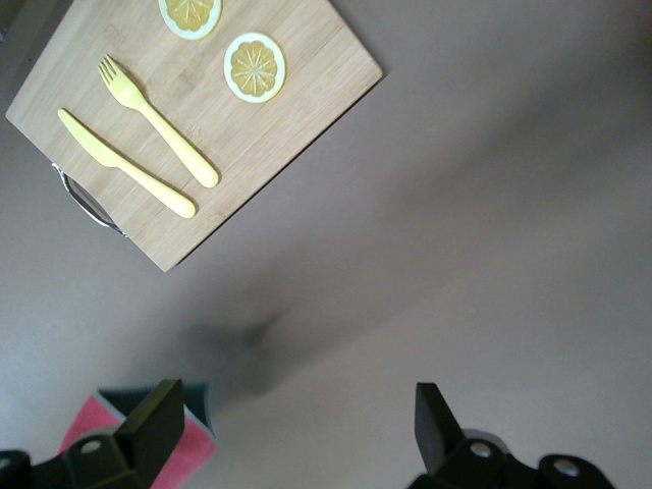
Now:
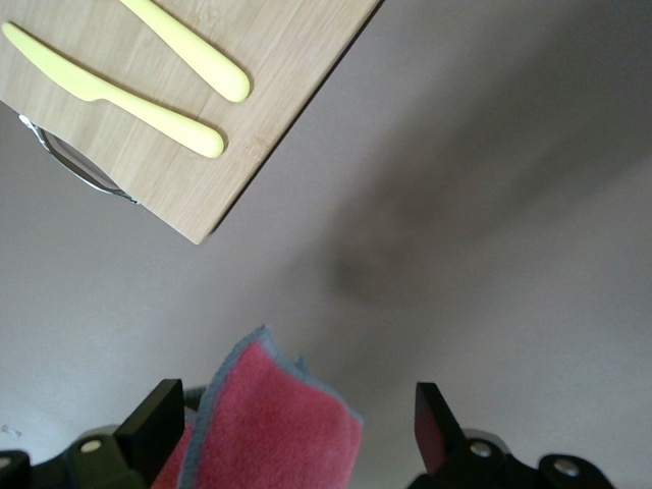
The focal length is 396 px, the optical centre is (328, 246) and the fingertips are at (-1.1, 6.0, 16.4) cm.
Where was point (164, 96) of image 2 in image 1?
[160, 173]
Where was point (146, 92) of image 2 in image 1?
[148, 168]
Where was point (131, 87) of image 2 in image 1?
[139, 163]
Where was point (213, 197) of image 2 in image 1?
[182, 242]
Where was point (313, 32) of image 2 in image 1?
[263, 156]
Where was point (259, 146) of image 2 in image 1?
[219, 216]
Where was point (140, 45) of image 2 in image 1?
[150, 140]
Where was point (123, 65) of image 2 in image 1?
[136, 149]
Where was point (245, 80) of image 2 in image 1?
[215, 176]
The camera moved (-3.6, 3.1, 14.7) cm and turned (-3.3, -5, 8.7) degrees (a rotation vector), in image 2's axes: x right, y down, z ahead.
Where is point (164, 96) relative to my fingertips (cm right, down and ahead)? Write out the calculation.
Match in image 1: (160, 173)
Lens distortion: small
Corrected for the turn = (160, 173) rotated by (3.3, 5, -8.7) degrees = (187, 175)
Disparity in y = 175 − 96 = 79 px
Pixels from centre = 175 − 246 = -71 px
Depth = (focal length × move down − pixels from centre × move ahead) / disparity = (396 × 3.1 − (-71) × 14.7) / 79 = (1227.6 − (-1043.7)) / 79 = 2271.3 / 79 = 28.8 cm
Right of the camera ≈ -12.0 cm
Down from the camera ≈ -11.0 cm
Offset = (right, down, depth) − fingertips = (-12.0, -11.0, 28.8) − (-1.1, 6.0, 16.4) = (-10.9, -17.0, 12.4) cm
Would closing now pinch that exact spot? no
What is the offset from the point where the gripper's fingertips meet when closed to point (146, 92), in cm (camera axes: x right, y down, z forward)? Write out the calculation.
Match in image 1: (148, 168)
Lens distortion: small
Corrected for the turn = (148, 168) rotated by (3.3, 5, -8.7) degrees = (175, 172)
Disparity in y = 172 − 92 = 80 px
Pixels from centre = 172 − 246 = -74 px
Depth = (focal length × move down − pixels from centre × move ahead) / disparity = (396 × 3.1 − (-74) × 14.7) / 80 = (1227.6 − (-1087.8)) / 80 = 2315.4 / 80 = 28.9 cm
Right of the camera ≈ -13.5 cm
Down from the camera ≈ -11.4 cm
Offset = (right, down, depth) − fingertips = (-13.5, -11.4, 28.9) − (-1.1, 6.0, 16.4) = (-12.4, -17.4, 12.5) cm
Would closing now pinch that exact spot? no
